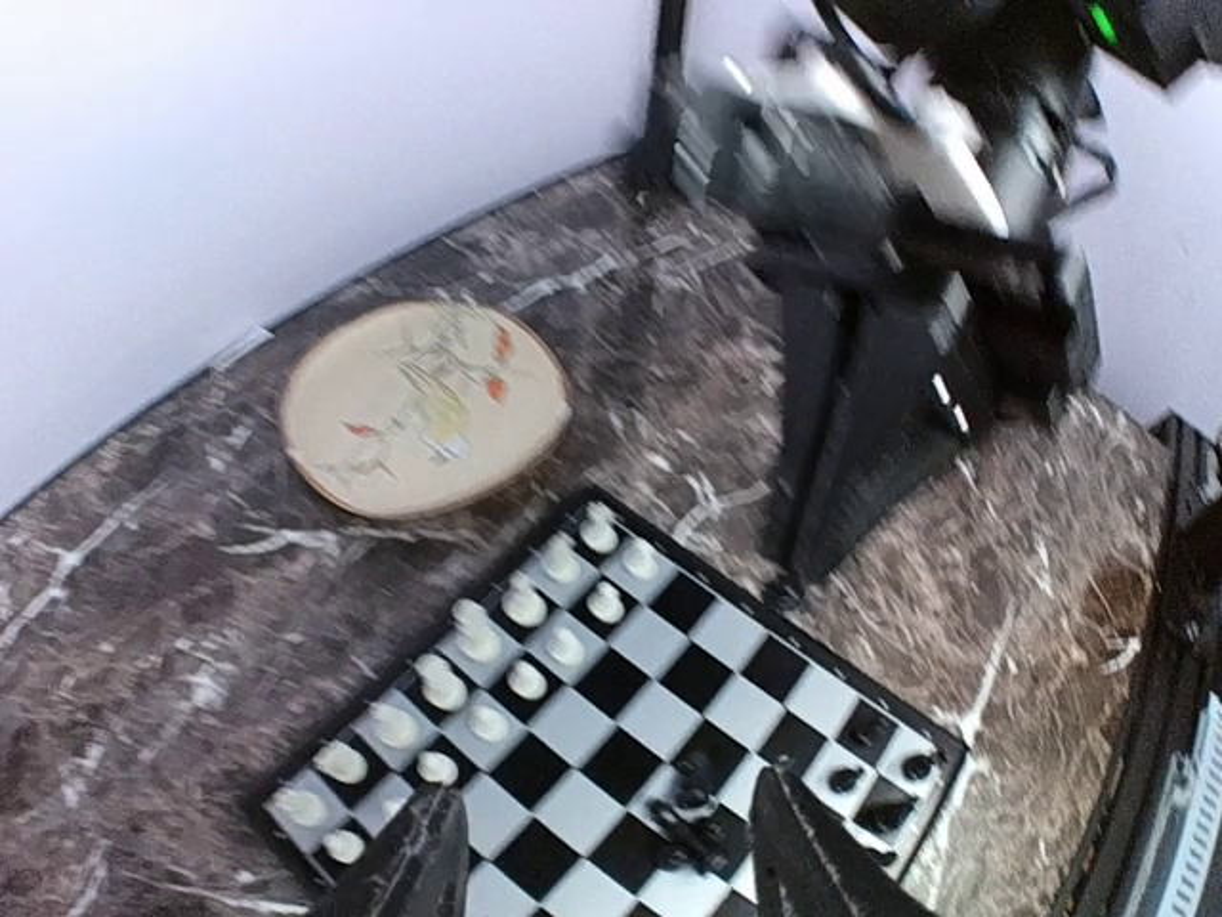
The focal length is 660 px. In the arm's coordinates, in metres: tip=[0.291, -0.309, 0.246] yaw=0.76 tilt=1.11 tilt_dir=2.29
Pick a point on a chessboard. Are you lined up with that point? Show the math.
Chessboard: pixel (604, 698)
Spot straight below the gripper: (572, 882)
Offset right in the picture ≈ 0.016 m
Offset up in the picture ≈ 0.095 m
Picture right, in the arm's axes = (cos(yaw), sin(yaw)) = (cos(0.76), sin(0.76)) = (0.725, 0.689)
Picture up, in the arm's axes = (-sin(yaw), cos(yaw)) = (-0.689, 0.725)
Move = offset right · picture right + offset up · picture up = 0.016 · (0.725, 0.689) + 0.095 · (-0.689, 0.725) = (-0.054, 0.080) m
Target = tip + move = (0.291, -0.309) + (-0.054, 0.080) = (0.237, -0.229) m
Length of the move = √((-0.054)² + 0.080²) = 0.097 m
Lined up (within 0.02 m)? 0.097 ≥ 0.02, so no
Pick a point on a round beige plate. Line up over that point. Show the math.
Round beige plate: pixel (422, 405)
Spot straight below the gripper: (572, 882)
Offset right in the picture ≈ -0.108 m
Offset up in the picture ≈ 0.300 m
Picture right, in the arm's axes = (cos(yaw), sin(yaw)) = (cos(0.76), sin(0.76)) = (0.725, 0.689)
Picture up, in the arm's axes = (-sin(yaw), cos(yaw)) = (-0.689, 0.725)
Move = offset right · picture right + offset up · picture up = -0.108 · (0.725, 0.689) + 0.300 · (-0.689, 0.725) = (-0.285, 0.143) m
Target = tip + move = (0.291, -0.309) + (-0.285, 0.143) = (0.006, -0.166) m
Length of the move = √((-0.285)² + 0.143²) = 0.319 m
Lined up already (within 0.02 m)? 0.319 ≥ 0.02, so no
